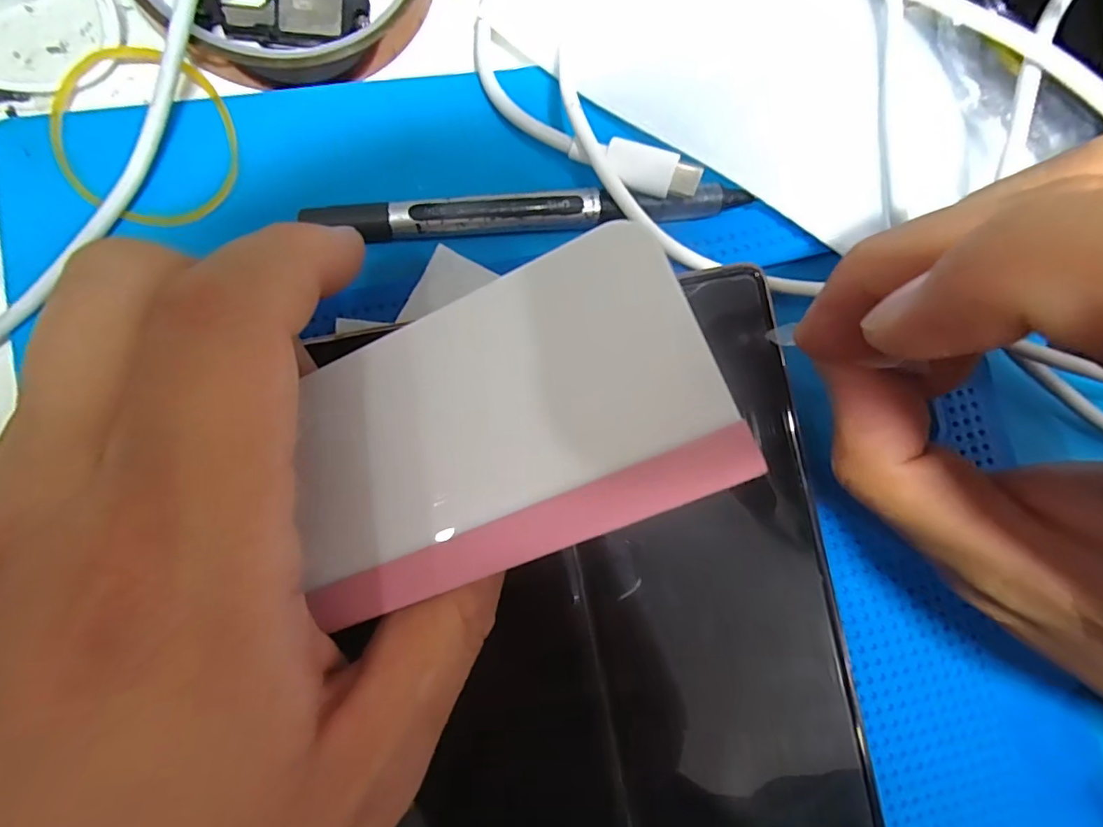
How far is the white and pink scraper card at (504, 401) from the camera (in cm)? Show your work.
Opposite edges: (298, 529), (720, 370)
Actual size across the line of sight ≈ 8.4 cm
Apparent size = √((720 − 298)² + (529 − 370)²) = 451 px
Focal length ≈ 530 px
Depth = focal length × actual size / apparent size = 530 × 8.4 / 451 = 9.9 cm
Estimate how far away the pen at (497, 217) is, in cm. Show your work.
Opposite edges: (313, 223), (748, 194)
Actual size across the line of sight ≈ 11.6 cm
Apparent size = √((748 − 313)² + (223 − 194)²) = 436 px
Depth = focal length × actual size / apparent size = 530 × 11.6 / 436 = 14.1 cm
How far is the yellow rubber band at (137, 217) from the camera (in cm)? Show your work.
Opposite edges: (49, 138), (238, 138)
Actual size across the line of sight ≈ 5.0 cm
Apparent size = 238 − 49 = 189 px
Depth = focal length × actual size / apparent size = 530 × 5.0 / 189 = 14.0 cm
